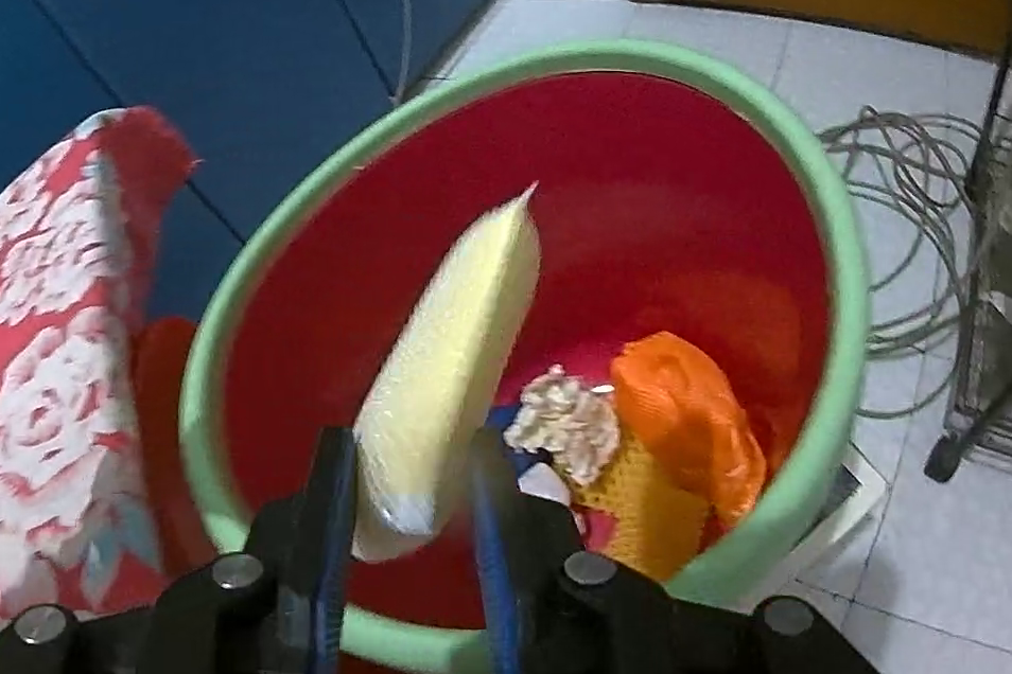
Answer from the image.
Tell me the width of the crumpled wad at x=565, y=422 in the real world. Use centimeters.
4.5 centimeters
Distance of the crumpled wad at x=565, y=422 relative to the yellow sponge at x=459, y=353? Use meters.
Best guess: 0.263 meters.
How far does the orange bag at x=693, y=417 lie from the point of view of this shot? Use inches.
Somewhere near 13.6 inches.
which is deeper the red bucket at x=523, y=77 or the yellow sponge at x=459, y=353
My answer is the red bucket.
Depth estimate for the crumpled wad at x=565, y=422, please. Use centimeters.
The camera is 36.9 centimeters from the crumpled wad at x=565, y=422.
